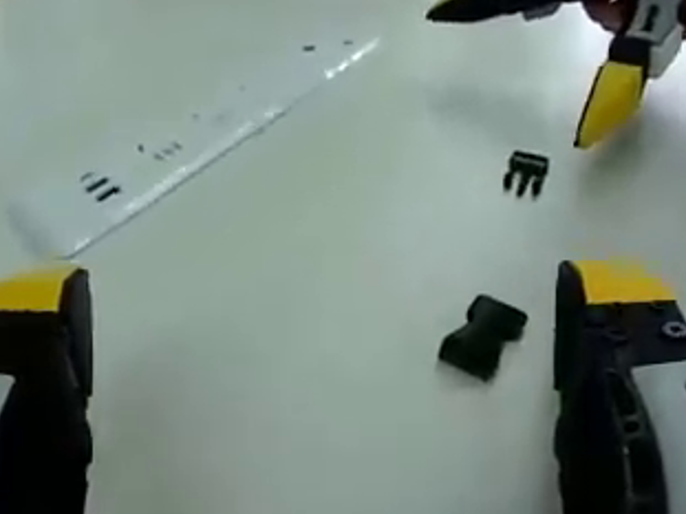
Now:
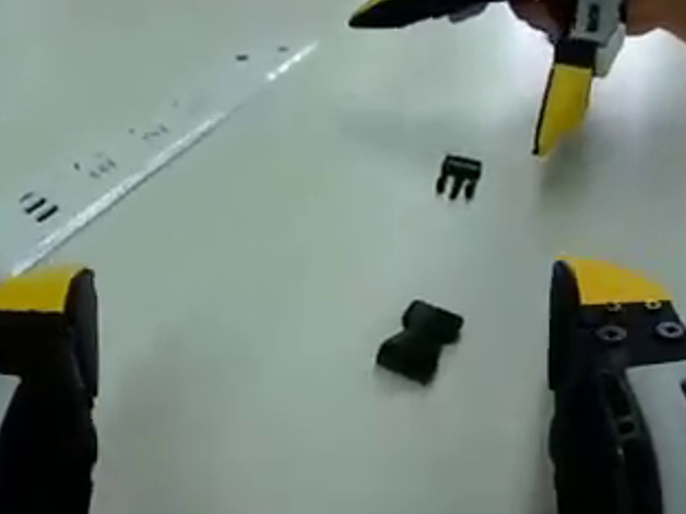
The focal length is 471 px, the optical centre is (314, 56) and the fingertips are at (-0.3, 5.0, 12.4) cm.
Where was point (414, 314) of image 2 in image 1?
[479, 309]
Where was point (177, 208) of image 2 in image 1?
[242, 193]
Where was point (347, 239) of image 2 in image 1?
[412, 231]
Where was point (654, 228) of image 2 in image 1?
out of view
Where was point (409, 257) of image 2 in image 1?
[472, 252]
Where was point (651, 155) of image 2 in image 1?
out of view
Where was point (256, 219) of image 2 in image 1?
[321, 208]
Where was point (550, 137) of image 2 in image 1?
[593, 132]
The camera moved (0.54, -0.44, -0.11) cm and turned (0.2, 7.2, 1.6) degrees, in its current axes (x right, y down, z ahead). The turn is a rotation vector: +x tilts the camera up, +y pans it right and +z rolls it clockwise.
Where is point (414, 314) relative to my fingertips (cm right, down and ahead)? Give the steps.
Same point in image 1: (479, 309)
Lens distortion: too large to triangulate
Estimated depth ≈ 13.6 cm
Right of the camera ≈ 3.3 cm
Down from the camera ≈ 8.5 cm
Offset = (right, down, depth) - fingertips = (3.3, 8.5, 13.6) - (-0.3, 5.0, 12.4) = (3.6, 3.5, 1.2) cm
Between the fingers? no
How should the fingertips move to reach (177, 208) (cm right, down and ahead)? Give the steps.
Same point in image 1: (242, 193)
Lens distortion: too large to triangulate
Estimated depth ≈ 19.7 cm
Right of the camera ≈ -6.1 cm
Down from the camera ≈ 6.8 cm
Offset = (right, down, depth) - fingertips = (-6.1, 6.8, 19.7) - (-0.3, 5.0, 12.4) = (-5.8, 1.8, 7.3) cm
Between the fingers? no
